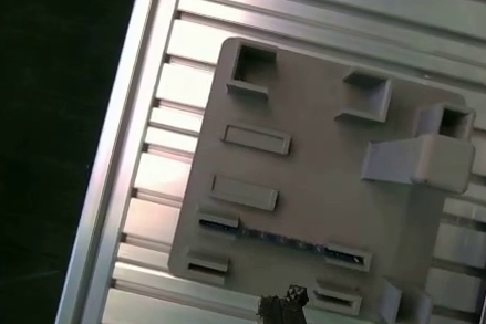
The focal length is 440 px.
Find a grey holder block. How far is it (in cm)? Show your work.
Pixel: (436, 160)
Edge pixels: (415, 183), (422, 135)
Apparent span = √((422 - 415)² + (183 - 135)²) = 49 px
Actual span ≈ 2.7 cm
Depth = focal length × actual span / apparent span = 440 × 2.7 / 49 = 24.2 cm
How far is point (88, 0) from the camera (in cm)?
122.4
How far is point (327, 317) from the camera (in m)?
0.375
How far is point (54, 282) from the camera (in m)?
1.188
